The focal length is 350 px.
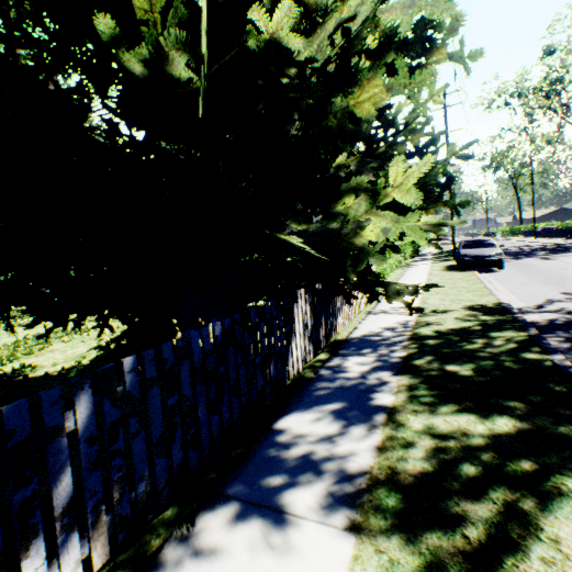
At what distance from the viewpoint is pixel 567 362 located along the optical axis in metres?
5.12

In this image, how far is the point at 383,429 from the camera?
3.69 meters

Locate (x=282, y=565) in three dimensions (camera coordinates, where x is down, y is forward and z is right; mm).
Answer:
(1677, 2228, -29)

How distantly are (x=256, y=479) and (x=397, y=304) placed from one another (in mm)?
8135

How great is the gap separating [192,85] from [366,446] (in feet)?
11.3

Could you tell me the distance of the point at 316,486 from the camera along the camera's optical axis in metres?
2.91

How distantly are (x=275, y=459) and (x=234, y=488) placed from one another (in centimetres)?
48

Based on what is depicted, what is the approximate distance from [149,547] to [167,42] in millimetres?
3448

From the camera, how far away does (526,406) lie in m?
3.97

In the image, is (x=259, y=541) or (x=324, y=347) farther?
(x=324, y=347)

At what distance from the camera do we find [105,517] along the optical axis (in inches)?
92.1

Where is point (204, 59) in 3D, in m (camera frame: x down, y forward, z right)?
(-1.63, 2.40, -0.59)

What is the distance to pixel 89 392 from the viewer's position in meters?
2.23

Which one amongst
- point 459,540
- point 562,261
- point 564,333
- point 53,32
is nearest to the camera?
point 459,540

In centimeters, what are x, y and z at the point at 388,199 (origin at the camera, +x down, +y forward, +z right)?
(-79, 320, 91)

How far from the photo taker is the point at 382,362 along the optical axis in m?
5.63

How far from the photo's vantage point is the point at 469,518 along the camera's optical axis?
99.0 inches

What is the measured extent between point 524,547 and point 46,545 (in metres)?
3.19

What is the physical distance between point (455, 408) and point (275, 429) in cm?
196

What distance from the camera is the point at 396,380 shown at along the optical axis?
16.1 ft

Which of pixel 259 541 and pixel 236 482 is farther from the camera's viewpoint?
pixel 236 482

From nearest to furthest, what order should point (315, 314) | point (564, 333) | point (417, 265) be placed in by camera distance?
point (315, 314), point (564, 333), point (417, 265)

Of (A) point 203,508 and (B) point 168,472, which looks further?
(B) point 168,472
